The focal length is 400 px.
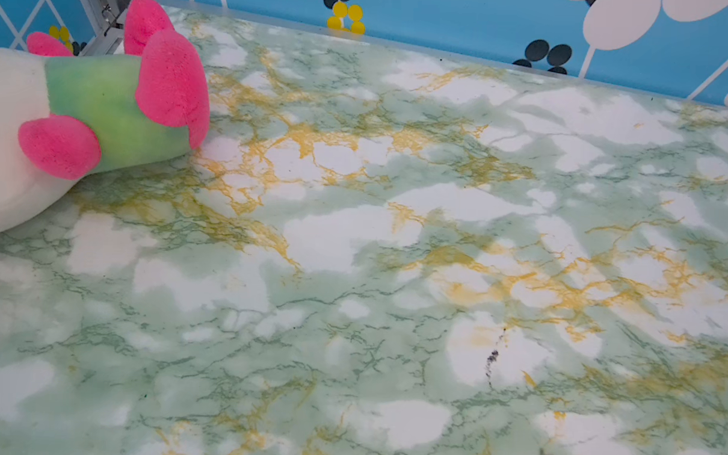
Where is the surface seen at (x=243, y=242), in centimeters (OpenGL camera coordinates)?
(-7.9, -0.9, -25.9)

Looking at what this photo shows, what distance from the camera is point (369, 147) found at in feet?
1.03

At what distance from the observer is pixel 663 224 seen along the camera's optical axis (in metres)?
0.31

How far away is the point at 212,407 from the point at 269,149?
6.82 inches

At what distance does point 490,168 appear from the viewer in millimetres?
318

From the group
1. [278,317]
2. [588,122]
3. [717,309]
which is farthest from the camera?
[588,122]

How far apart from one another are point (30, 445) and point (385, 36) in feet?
1.33

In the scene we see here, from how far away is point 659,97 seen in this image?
390 millimetres

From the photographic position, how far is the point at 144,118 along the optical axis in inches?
8.79

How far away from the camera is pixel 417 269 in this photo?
0.27 metres

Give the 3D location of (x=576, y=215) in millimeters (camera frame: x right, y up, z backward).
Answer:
(150, 7, -306)

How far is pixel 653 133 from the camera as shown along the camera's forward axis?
362 millimetres

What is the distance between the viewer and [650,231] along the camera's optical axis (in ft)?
1.01

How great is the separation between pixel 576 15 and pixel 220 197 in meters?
0.34

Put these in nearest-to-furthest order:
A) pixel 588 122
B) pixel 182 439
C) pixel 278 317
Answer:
pixel 182 439
pixel 278 317
pixel 588 122

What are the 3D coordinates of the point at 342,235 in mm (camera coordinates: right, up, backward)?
(-15, -5, -271)

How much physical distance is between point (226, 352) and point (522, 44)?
371 millimetres

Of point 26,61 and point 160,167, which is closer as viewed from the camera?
point 26,61

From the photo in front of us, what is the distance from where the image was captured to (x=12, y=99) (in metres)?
0.20

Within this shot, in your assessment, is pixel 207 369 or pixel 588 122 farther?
pixel 588 122

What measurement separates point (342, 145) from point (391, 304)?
0.12 metres

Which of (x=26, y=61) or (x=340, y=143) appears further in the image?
(x=340, y=143)

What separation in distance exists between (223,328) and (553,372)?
19.2 centimetres
